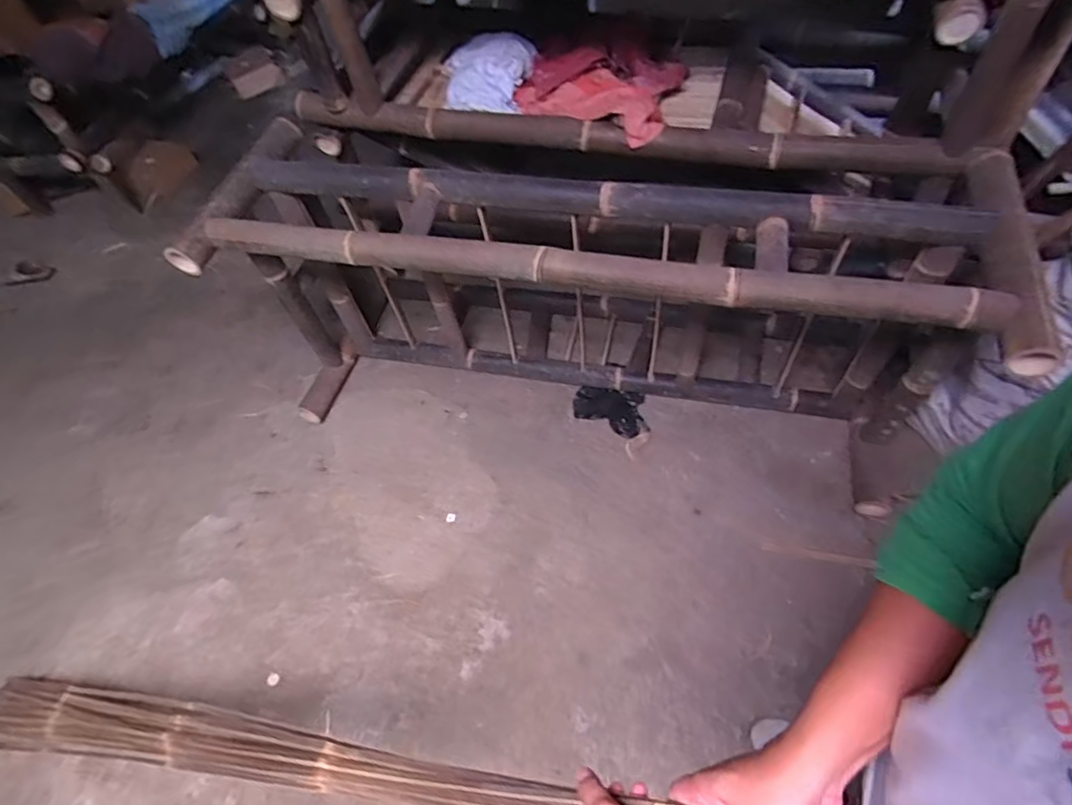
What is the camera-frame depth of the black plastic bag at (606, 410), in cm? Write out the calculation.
Opposite edges: (572, 414), (648, 426)
Real size across the view ≈ 24.3 cm
Apparent size = √((648 − 572)² + (426 − 414)²) = 77 px
Focal length ≈ 570 px
Depth = focal length × real size / apparent size = 570 × 24.3 / 77 = 179.9 cm
